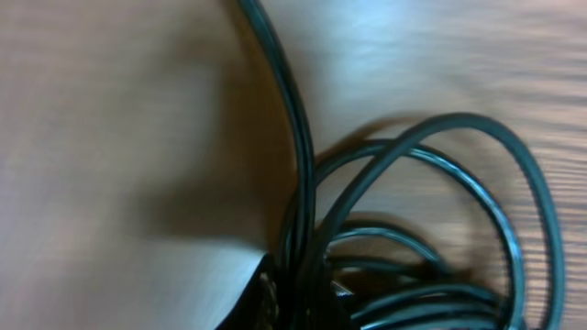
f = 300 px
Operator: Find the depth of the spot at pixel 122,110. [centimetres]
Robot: 8.9 cm
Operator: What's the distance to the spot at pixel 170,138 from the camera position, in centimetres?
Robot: 9.2 cm
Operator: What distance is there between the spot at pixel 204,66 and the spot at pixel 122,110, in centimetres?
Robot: 2.8 cm
